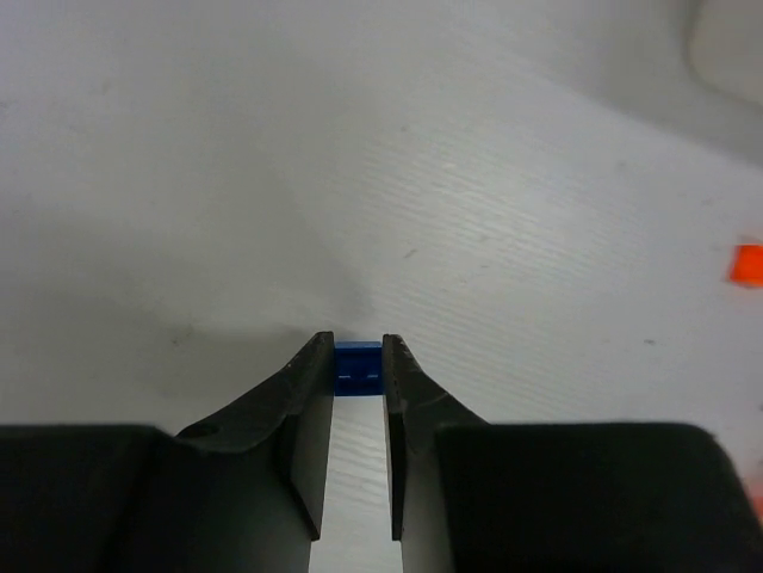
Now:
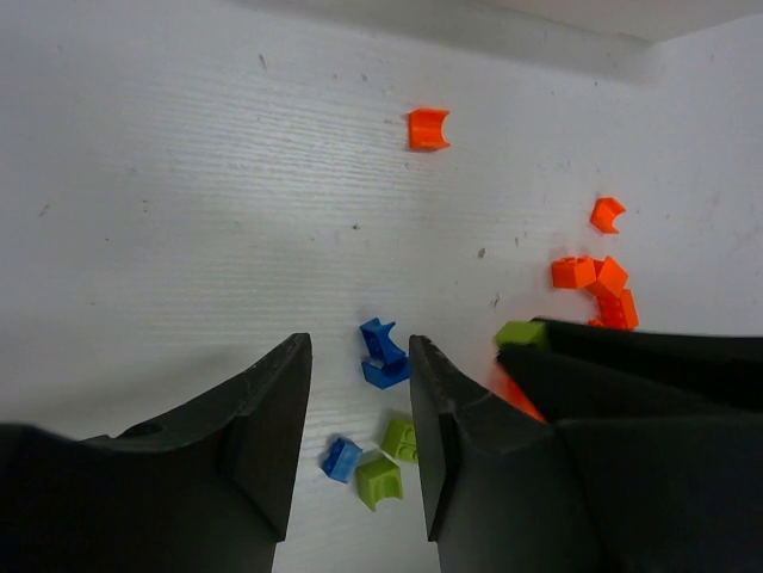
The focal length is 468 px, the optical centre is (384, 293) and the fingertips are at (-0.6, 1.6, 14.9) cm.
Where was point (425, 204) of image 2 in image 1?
[725, 334]
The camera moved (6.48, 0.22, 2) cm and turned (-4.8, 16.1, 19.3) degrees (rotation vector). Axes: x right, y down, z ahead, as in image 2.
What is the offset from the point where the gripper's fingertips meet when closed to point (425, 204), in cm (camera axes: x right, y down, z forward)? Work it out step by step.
In image 1: (725, 334)
Lens distortion: small
Without the rotation = (725, 334) rotated by (4.8, -16.1, -19.3) degrees = (546, 213)
Disparity in x = 546 - 425 = 121 px
Pixels from centre = 546 - 384 = 162 px
Depth = (focal length · move right - pixels from centre · move ahead) / disparity = (468 · 6.48 - 162 · 2) / 121 = (3032.64 - 324) / 121 = 2708.64 / 121 = 22.4 cm
Right of the camera = (x - centre x) · depth / focal length = (425 - 384) · 22.4 / 468 = 2.0 cm
Down from the camera = (y - centre y) · depth / focal length = (204 - 293) · 22.4 / 468 = -4.3 cm
Offset = (right, down, depth) - fingertips = (2.0, -4.3, 22.4) - (-0.6, 1.6, 14.9) = (2.6, -5.9, 7.5) cm
Between the fingers? no
